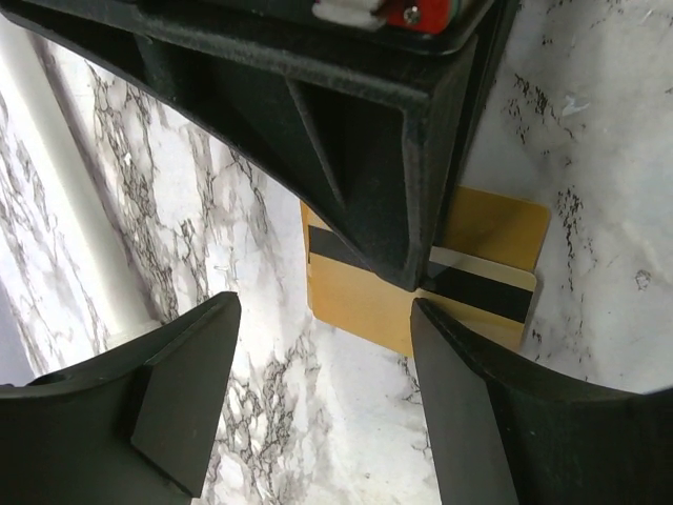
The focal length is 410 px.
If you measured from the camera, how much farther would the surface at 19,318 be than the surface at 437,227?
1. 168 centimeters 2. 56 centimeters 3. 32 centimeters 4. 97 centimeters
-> 3
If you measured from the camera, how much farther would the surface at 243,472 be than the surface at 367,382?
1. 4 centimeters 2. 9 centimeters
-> 2
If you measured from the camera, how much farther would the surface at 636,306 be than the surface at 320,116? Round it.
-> 4 centimeters
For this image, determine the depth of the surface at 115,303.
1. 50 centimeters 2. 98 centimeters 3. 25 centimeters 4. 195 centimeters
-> 3
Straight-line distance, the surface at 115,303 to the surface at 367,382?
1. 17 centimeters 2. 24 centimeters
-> 1
